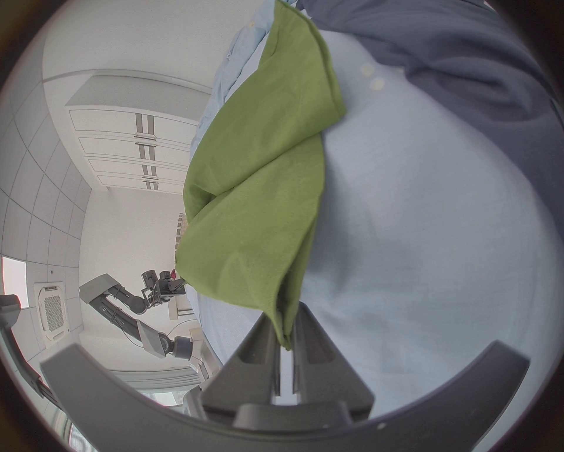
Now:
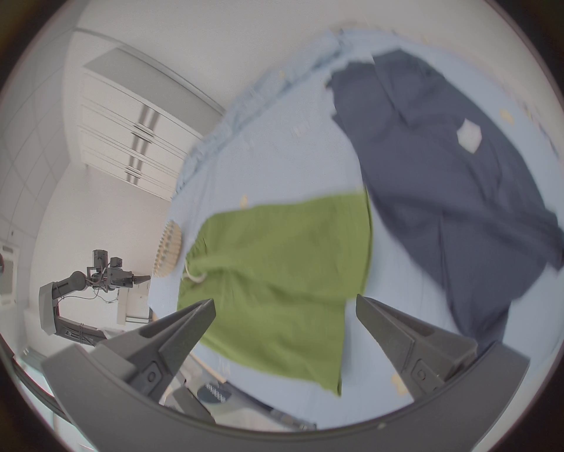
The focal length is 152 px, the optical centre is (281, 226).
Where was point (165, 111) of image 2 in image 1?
[158, 112]
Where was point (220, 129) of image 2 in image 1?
[208, 106]
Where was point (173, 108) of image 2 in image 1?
[165, 106]
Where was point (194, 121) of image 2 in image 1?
[190, 111]
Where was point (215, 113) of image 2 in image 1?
[210, 97]
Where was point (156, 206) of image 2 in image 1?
[181, 205]
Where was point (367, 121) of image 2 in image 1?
[350, 4]
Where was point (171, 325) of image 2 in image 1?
on the gripper
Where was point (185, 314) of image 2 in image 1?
on the gripper
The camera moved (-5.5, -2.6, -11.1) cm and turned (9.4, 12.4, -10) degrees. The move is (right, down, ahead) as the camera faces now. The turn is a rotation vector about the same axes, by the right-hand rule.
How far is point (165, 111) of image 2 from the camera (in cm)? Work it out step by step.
In image 1: (158, 112)
Lens distortion: too large to triangulate
Depth by eye ≈ 91.1 cm
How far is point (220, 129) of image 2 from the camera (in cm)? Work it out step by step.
In image 1: (208, 106)
Lens distortion: too large to triangulate
Depth by eye ≈ 70.1 cm
